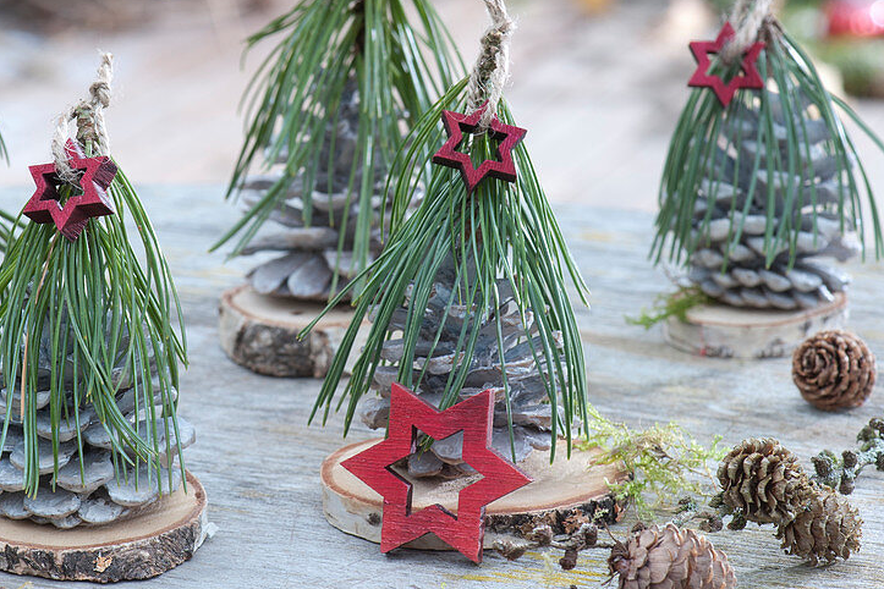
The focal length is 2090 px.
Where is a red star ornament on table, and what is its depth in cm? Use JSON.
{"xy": [402, 490], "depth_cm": 46.6}
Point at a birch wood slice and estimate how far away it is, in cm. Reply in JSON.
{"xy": [500, 516], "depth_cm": 46.9}
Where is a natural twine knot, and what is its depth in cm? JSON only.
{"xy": [492, 39], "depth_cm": 45.2}
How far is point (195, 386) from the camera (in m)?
0.565
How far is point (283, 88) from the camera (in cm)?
57.1
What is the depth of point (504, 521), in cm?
46.9
